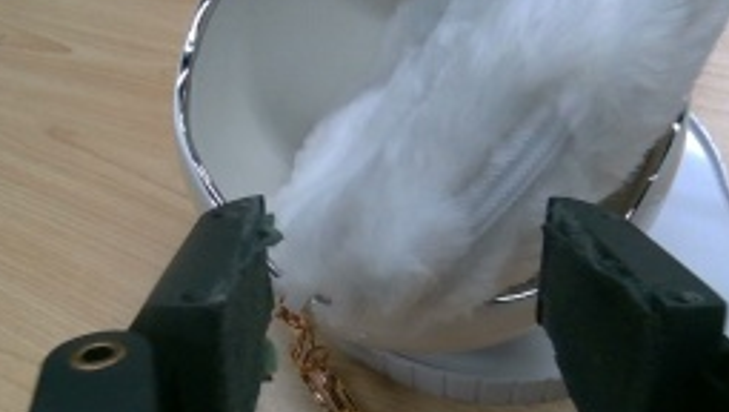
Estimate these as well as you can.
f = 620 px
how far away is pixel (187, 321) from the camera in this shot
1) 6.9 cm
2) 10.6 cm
1

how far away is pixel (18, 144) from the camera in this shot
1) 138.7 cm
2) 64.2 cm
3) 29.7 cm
3

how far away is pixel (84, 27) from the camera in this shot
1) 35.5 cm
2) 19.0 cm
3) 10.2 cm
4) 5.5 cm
1

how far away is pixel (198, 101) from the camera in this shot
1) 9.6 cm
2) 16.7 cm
2

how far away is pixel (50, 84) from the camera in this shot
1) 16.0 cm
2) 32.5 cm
2

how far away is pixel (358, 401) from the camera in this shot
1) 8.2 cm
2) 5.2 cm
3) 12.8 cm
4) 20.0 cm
4

